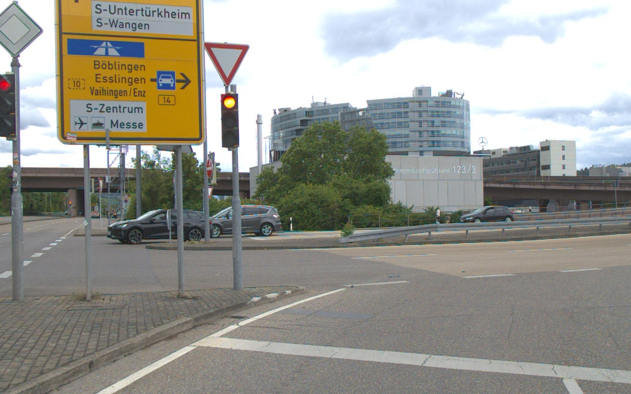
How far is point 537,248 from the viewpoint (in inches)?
903

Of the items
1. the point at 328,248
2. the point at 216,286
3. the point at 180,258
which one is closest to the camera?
the point at 216,286

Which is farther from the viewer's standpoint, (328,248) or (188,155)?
(188,155)

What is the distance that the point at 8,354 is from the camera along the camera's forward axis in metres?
5.90

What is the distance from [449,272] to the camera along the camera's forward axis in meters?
14.9

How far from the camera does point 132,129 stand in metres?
9.91

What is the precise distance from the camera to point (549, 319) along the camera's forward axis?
8.63m

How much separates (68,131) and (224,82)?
2750 millimetres

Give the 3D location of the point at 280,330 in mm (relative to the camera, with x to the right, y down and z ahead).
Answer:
(-429, 1551, 7608)

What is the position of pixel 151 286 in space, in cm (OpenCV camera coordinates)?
(-333, 173, 1269)

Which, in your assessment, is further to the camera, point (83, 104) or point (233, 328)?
point (83, 104)

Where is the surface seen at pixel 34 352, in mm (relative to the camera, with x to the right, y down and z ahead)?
(-2660, 1404, 5898)

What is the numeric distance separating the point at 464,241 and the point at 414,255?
290 inches

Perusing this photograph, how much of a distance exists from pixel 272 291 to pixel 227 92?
3360mm

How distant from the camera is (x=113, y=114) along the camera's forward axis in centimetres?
983

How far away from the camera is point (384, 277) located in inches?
554

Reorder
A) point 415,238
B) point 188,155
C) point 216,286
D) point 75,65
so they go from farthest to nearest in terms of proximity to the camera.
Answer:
point 188,155 > point 415,238 > point 216,286 > point 75,65

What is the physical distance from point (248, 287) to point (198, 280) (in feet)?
7.57

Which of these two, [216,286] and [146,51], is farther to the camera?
[216,286]

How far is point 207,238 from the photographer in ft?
86.5

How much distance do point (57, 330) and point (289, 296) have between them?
4686mm

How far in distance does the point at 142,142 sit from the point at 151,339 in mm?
4170

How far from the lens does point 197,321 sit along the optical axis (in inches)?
310
